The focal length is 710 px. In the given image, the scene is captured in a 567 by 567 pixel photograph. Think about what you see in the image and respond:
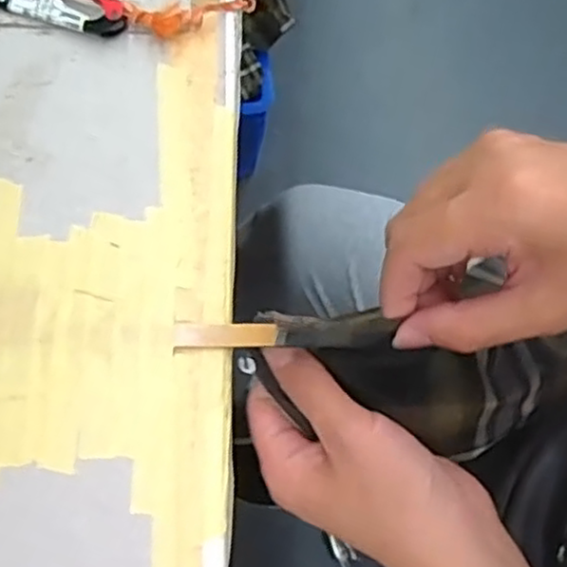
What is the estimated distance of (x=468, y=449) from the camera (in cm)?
33.0

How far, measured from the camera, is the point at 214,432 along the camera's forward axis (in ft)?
0.92

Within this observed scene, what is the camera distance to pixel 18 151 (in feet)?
1.04

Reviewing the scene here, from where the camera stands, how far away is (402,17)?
1.39 m

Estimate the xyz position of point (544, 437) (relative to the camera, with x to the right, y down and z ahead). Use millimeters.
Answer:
(154, 91, 421)

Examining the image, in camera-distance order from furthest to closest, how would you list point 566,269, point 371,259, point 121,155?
point 371,259 → point 121,155 → point 566,269

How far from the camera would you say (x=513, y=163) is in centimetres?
24.6

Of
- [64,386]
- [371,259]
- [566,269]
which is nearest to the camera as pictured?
[566,269]

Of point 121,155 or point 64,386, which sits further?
point 121,155

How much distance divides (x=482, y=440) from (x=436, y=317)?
0.297 feet

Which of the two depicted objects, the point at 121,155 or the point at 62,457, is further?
the point at 121,155

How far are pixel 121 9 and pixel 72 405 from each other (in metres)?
0.19

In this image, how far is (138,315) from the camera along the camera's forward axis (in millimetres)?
293

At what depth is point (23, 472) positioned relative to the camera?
0.886 ft

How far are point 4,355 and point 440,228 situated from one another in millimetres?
177

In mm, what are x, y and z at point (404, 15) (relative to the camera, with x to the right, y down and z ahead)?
(234, -520, 1388)

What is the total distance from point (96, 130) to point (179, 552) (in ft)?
0.61

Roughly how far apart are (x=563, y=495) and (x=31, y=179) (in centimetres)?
31.7

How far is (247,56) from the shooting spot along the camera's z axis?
910mm

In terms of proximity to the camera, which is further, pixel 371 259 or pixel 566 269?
pixel 371 259

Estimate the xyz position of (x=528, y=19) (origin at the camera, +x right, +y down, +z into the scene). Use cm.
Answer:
(50.8, -54.7, 148.4)

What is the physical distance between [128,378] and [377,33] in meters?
1.21

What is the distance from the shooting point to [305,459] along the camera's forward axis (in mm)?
296
